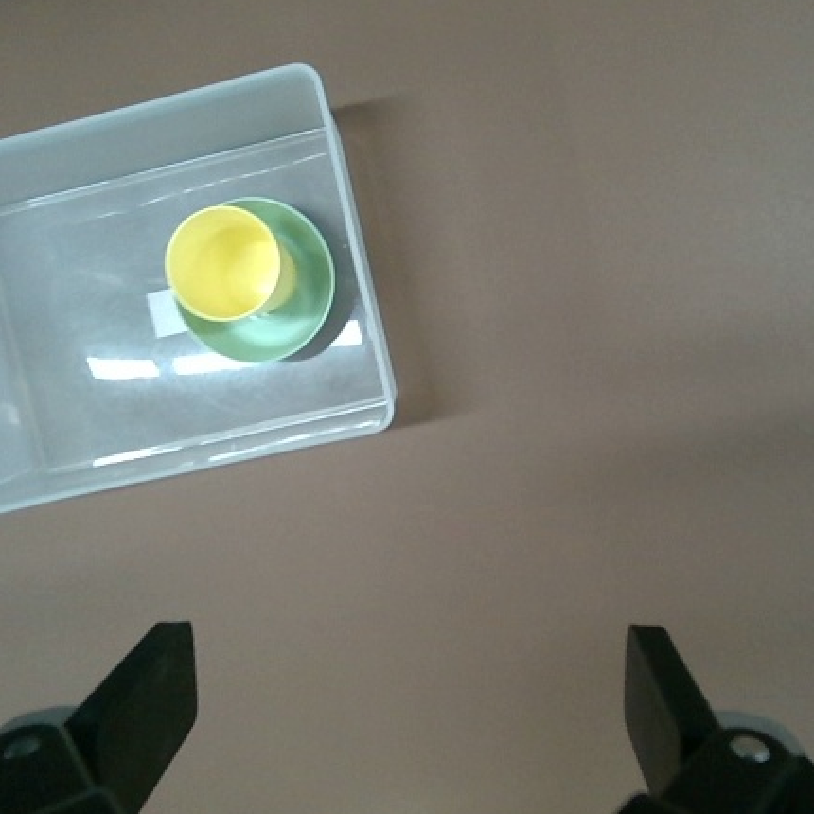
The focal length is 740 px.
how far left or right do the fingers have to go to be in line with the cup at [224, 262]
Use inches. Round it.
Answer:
Maybe 6 inches left.
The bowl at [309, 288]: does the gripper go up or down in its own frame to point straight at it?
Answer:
Move the gripper up.
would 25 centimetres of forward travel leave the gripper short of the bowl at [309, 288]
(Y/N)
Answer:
Y.
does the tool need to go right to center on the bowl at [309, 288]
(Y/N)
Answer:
N.
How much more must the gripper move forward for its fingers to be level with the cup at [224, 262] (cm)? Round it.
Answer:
35 centimetres from the fingertips.
